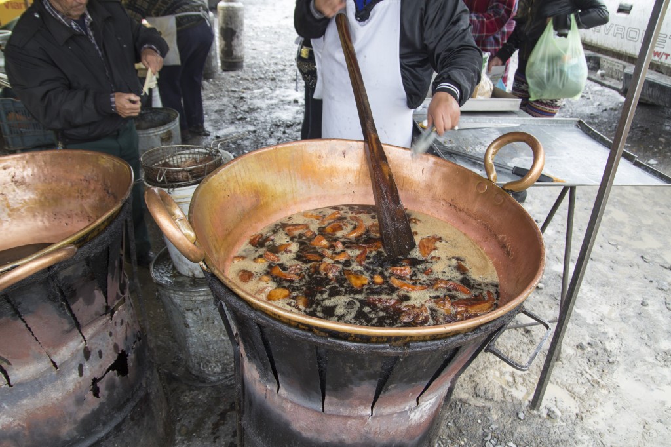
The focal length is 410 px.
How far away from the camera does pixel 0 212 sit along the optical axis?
190cm

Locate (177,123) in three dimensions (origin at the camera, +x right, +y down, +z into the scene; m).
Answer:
(-1.68, -1.06, 4.40)

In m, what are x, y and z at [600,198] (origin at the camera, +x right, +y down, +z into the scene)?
(1.30, -0.12, 2.02)

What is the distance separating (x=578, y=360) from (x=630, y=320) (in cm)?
72

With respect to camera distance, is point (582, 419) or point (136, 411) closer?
point (136, 411)

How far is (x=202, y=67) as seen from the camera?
18.1ft

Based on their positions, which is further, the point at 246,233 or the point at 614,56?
the point at 614,56

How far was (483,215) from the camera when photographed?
6.21 feet

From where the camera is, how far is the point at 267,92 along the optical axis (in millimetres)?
7527

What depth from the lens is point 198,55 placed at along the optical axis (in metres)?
5.32

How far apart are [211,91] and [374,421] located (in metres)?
7.06

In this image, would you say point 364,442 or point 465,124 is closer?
point 364,442

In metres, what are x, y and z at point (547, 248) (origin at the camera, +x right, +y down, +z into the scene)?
(2.07, 0.25, 4.04)

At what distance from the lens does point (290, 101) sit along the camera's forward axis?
23.4ft

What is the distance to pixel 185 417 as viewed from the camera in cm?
247

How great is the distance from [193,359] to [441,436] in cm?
159

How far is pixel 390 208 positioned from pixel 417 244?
0.21 meters

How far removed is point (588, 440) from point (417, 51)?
8.39 feet

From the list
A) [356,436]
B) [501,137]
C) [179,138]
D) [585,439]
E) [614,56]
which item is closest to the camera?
[356,436]

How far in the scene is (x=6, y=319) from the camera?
1392 mm

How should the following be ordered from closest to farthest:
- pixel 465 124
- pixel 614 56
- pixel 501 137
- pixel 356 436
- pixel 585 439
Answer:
pixel 356 436 → pixel 501 137 → pixel 585 439 → pixel 465 124 → pixel 614 56

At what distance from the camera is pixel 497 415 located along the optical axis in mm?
2600

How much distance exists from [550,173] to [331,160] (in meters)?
1.38
